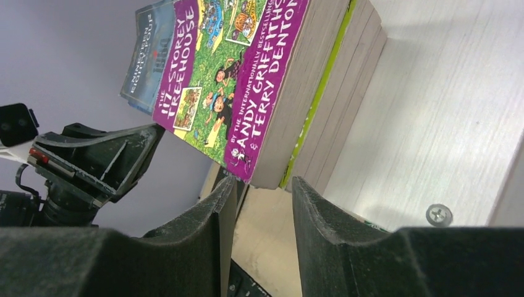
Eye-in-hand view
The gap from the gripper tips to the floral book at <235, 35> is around 4.5 in.
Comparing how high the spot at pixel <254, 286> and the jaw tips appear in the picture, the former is lower.
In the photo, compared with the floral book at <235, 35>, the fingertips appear lower.
